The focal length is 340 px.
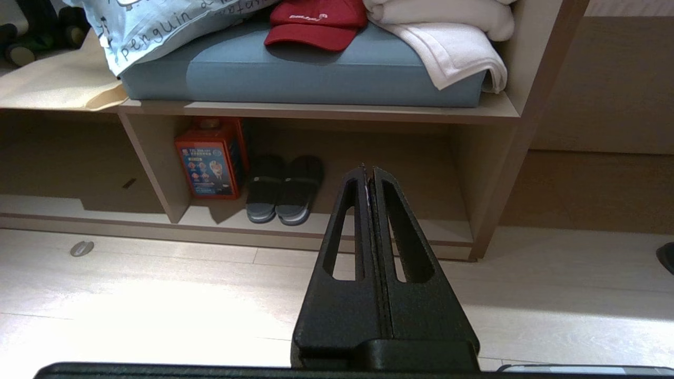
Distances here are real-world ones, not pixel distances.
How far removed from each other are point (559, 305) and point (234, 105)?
0.870m

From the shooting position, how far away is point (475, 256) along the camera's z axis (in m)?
0.892

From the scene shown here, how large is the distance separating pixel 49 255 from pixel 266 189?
635mm

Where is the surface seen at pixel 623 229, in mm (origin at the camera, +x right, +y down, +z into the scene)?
(820, 104, 972)

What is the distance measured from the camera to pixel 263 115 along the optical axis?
686 millimetres

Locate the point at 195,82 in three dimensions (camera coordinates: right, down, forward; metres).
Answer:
(-0.279, -0.217, 0.670)

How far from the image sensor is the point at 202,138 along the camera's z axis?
0.891 m

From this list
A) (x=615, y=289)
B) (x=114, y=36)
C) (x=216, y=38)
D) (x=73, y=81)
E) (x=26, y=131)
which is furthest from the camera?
(x=26, y=131)

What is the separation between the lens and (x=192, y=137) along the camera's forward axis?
0.900 m

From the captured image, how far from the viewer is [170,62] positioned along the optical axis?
2.143 ft

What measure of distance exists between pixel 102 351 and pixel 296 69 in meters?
0.741

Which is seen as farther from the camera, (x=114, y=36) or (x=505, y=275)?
(x=505, y=275)

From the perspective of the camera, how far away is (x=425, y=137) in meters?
1.212

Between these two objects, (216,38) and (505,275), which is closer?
(216,38)

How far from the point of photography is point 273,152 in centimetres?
116.5

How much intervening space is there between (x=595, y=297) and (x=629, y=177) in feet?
1.838

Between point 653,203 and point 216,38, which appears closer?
point 216,38

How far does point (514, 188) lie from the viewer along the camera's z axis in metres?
1.103

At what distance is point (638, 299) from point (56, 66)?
151.5cm

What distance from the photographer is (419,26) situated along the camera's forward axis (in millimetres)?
656

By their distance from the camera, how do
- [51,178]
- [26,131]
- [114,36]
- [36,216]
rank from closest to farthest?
[114,36], [36,216], [51,178], [26,131]

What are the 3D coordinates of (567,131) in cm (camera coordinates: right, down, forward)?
(81.1, -21.6, 119.7)

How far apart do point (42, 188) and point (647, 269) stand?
1.744 meters
